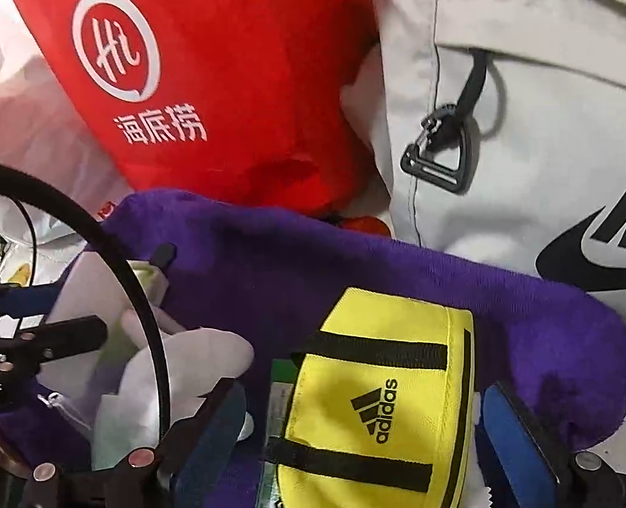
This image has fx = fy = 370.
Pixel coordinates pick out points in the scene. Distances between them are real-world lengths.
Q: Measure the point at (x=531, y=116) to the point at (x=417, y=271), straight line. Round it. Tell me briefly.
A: My estimate is 9 cm.
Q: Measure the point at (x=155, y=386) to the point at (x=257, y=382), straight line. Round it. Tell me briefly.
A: My estimate is 7 cm.
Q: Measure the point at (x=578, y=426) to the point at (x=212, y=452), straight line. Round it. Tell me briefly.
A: My estimate is 13 cm.
